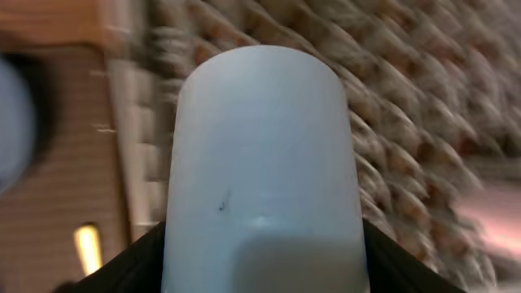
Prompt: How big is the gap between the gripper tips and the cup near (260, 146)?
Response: About 40 millimetres.

